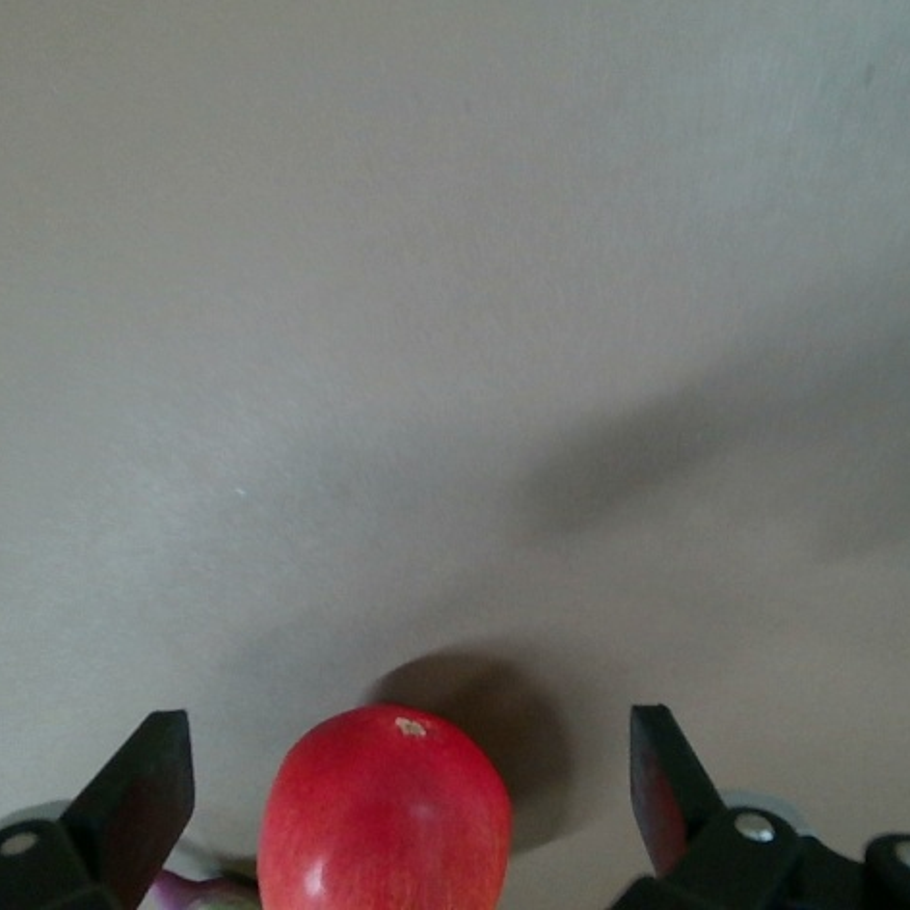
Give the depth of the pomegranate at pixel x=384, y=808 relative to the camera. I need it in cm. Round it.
20 cm
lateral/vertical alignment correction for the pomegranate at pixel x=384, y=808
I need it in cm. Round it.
left 1 cm; down 4 cm
